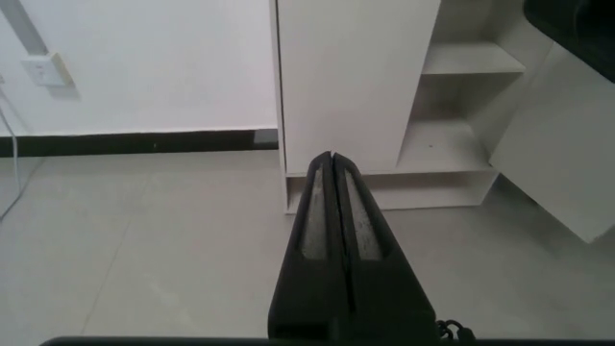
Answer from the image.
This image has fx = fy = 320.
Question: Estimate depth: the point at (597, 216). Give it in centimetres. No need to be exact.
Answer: Estimated at 46 centimetres.

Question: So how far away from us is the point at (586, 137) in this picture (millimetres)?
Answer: It's roughly 439 millimetres from the lens.

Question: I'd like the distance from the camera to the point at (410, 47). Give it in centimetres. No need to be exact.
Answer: About 43 centimetres from the camera.

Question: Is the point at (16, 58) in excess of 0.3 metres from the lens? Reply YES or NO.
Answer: YES

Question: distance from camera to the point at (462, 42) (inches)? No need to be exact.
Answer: It's 23 inches away.

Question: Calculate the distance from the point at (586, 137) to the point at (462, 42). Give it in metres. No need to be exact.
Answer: Close to 0.27 metres.

